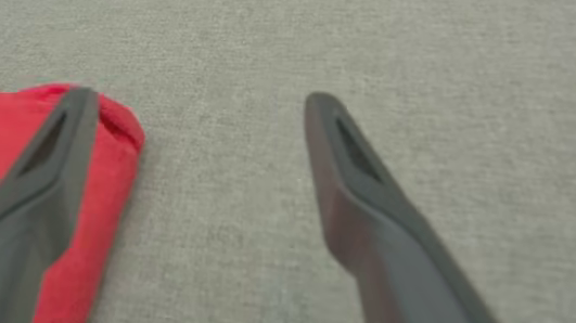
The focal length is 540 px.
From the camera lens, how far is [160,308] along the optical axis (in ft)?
0.538

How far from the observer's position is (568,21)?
24.2cm

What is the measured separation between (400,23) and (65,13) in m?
0.185

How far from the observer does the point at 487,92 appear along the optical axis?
21.3 centimetres

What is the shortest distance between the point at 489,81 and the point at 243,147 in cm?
9.9

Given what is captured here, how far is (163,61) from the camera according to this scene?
0.244 m

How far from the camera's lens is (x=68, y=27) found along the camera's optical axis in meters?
0.275

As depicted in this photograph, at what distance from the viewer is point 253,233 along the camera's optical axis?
0.179m

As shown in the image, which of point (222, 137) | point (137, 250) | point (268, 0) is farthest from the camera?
point (268, 0)

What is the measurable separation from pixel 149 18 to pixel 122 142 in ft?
0.341

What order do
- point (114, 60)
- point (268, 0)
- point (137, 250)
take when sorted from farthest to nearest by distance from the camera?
point (268, 0), point (114, 60), point (137, 250)

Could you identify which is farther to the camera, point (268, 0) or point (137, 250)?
point (268, 0)

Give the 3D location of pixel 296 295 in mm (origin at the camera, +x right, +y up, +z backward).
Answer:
(2, -38, -165)

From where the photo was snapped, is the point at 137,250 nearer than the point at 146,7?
Yes

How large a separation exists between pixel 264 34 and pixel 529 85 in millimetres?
114

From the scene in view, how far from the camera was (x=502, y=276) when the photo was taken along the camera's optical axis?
0.540 ft

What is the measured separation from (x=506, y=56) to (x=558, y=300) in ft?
0.348

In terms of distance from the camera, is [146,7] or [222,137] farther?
[146,7]

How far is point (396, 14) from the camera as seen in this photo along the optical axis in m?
0.256

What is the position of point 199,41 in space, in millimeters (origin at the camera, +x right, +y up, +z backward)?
(-43, 58, -252)

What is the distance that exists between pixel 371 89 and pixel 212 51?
0.077 m

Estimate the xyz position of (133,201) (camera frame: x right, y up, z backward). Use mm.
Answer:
(-55, -14, -190)

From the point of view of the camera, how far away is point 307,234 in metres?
0.177
